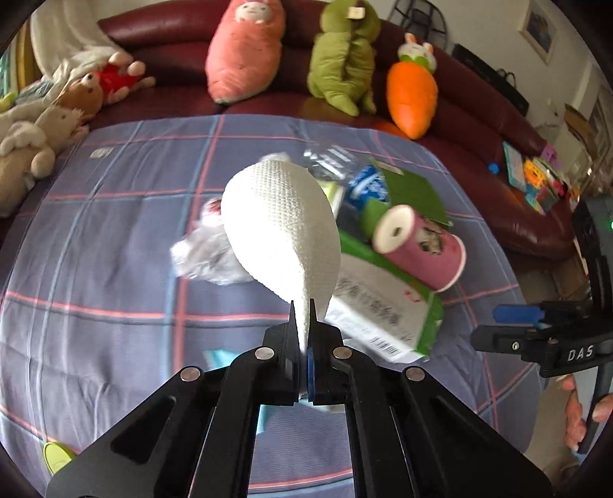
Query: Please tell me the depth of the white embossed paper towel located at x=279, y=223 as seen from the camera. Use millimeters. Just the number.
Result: 116
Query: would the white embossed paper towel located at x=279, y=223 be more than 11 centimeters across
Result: nope
